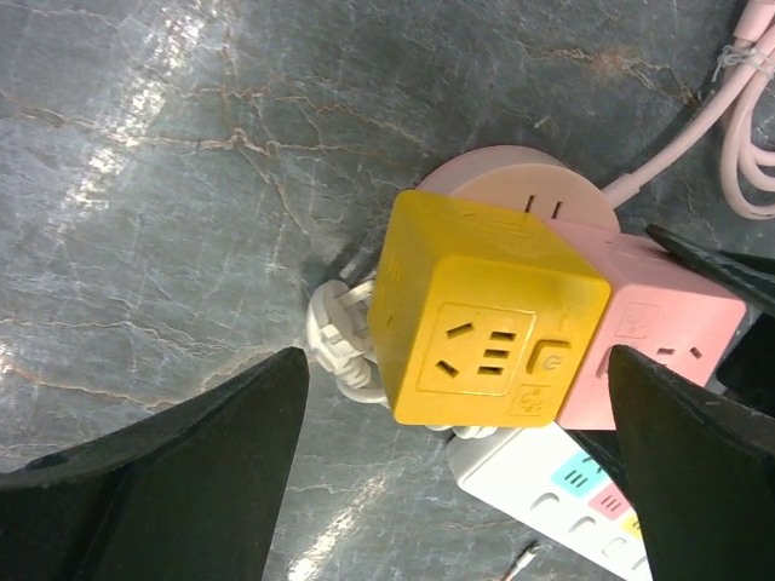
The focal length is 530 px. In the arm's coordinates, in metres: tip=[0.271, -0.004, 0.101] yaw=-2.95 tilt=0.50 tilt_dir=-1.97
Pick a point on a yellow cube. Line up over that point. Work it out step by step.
Yellow cube: at (487, 305)
Spot straight below the gripper: (450, 348)
Error right in the image ≈ 0.011 m
Error up in the image ≈ 0.013 m
Image right, in the arm's axes = (cos(yaw), sin(yaw)) = (cos(-2.95), sin(-2.95)) = (-0.982, -0.190)
Image up, in the arm's axes = (-sin(yaw), cos(yaw)) = (0.190, -0.982)
Move = error right × image right + error up × image up = 0.011 × (-0.982, -0.190) + 0.013 × (0.190, -0.982) = (-0.008, -0.015) m
New position = tip + move = (0.271, -0.004) + (-0.008, -0.015) = (0.263, -0.019) m
Distance to move = √((-0.008)² + (-0.015)²) = 0.017 m
Lined up before the move (within 0.02 m)? 0.017 < 0.02, so yes
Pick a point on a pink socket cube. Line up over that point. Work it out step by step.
Pink socket cube: at (673, 315)
Spot straight below the gripper: (450, 348)
Error right in the image ≈ 0.077 m
Error up in the image ≈ -0.002 m
Image right, in the arm's axes = (cos(yaw), sin(yaw)) = (cos(-2.95), sin(-2.95)) = (-0.982, -0.190)
Image up, in the arm's axes = (-sin(yaw), cos(yaw)) = (0.190, -0.982)
Move = error right × image right + error up × image up = 0.077 × (-0.982, -0.190) + (-0.002) × (0.190, -0.982) = (-0.076, -0.013) m
New position = tip + move = (0.271, -0.004) + (-0.076, -0.013) = (0.195, -0.017) m
Distance to move = √((-0.076)² + (-0.013)²) = 0.077 m
Lined up before the move (within 0.02 m)? 0.077 ≥ 0.02, so no
